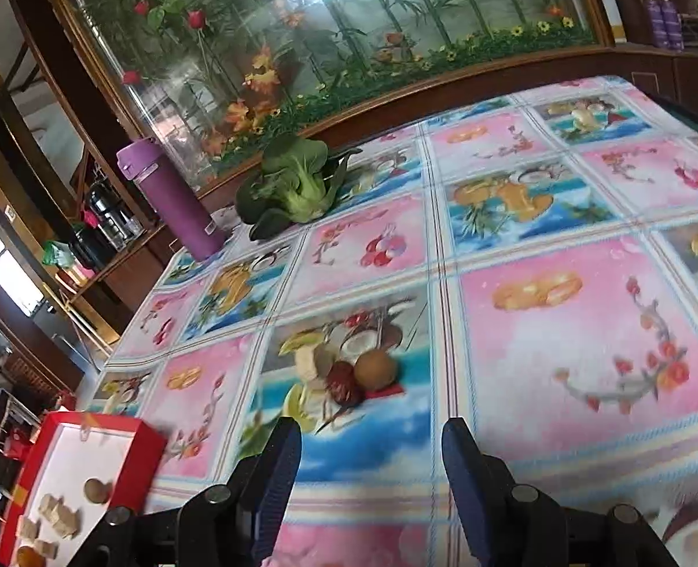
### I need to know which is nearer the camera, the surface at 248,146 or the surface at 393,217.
That would be the surface at 393,217.

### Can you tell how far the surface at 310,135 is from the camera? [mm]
Approximately 1159 mm.

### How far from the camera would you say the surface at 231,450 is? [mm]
Looks like 195 mm.

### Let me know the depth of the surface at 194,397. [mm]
It's roughly 258 mm from the lens.

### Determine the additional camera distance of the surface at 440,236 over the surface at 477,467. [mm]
The surface at 440,236 is 184 mm farther back.

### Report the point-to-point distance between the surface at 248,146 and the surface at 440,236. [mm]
Close to 1207 mm.

